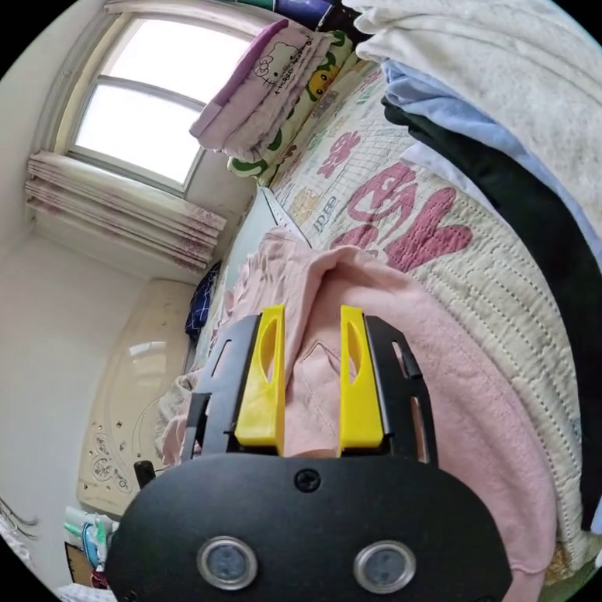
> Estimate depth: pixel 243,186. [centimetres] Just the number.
246.9
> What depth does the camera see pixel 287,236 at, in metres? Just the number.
0.633
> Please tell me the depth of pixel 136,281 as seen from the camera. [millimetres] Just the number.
2863
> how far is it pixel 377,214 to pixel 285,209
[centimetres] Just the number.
64.9
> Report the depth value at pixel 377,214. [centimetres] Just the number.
38.5
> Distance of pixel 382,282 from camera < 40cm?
yes
